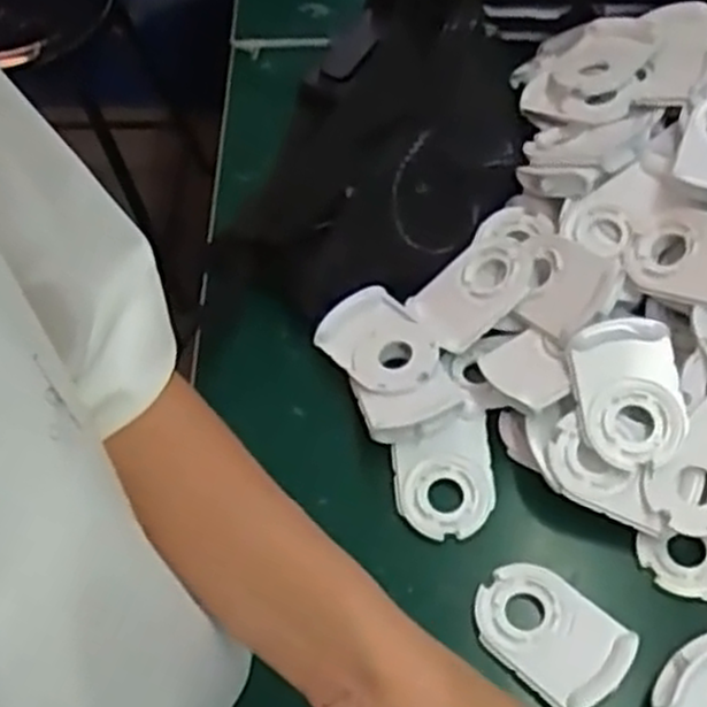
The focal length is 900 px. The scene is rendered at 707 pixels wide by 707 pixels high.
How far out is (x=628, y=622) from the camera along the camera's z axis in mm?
495

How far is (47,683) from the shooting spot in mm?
257

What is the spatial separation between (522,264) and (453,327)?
58 millimetres

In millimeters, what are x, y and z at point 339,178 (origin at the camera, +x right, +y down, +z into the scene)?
(-10, -121, 629)

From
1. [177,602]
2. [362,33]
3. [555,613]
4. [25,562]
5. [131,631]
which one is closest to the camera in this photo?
[25,562]

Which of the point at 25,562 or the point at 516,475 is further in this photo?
the point at 516,475

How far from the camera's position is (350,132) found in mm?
640

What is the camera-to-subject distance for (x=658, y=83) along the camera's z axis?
0.613 metres

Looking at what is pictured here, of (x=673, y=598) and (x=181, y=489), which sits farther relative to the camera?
(x=673, y=598)

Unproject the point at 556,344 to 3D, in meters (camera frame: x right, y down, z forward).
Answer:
(0.121, -0.005, 0.542)

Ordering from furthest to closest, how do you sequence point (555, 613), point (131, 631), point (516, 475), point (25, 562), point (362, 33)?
point (362, 33) → point (516, 475) → point (555, 613) → point (131, 631) → point (25, 562)

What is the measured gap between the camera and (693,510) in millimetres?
491

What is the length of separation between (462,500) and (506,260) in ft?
0.510

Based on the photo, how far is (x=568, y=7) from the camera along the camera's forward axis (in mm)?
682

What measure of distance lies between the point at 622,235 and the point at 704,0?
0.671 ft

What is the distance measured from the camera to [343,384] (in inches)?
22.20

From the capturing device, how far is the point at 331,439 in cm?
55.6

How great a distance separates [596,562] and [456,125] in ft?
0.970

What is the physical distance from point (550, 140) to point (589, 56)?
7.8cm

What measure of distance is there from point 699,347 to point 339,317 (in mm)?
216

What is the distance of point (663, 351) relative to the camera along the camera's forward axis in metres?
0.514

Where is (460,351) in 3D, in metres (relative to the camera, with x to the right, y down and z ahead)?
(0.067, -0.001, 0.572)

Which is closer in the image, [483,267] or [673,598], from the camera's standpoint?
[673,598]
